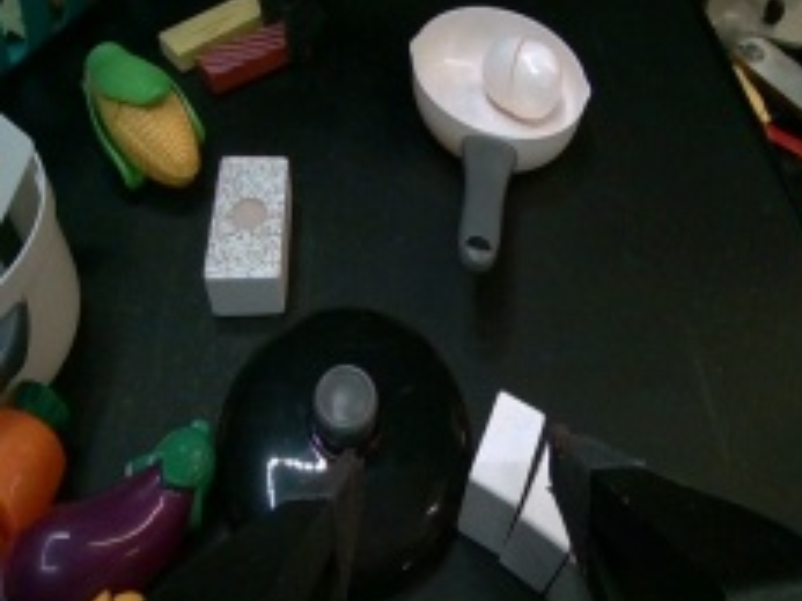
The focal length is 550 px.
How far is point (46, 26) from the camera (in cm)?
35.0
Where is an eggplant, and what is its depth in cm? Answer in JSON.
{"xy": [116, 540], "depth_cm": 18.5}
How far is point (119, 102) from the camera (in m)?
0.287
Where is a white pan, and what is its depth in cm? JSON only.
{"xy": [508, 144], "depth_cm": 32.8}
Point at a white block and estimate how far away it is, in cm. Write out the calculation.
Pixel: (248, 248)
Endpoints: (210, 236), (289, 236)
Span in pixels = 289 - 210 = 79 px
True span ≈ 3.9 cm
Distance from the camera = focal length × true span / span in pixels = 550 × 3.9 / 79 = 27.2 cm
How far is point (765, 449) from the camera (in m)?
0.275
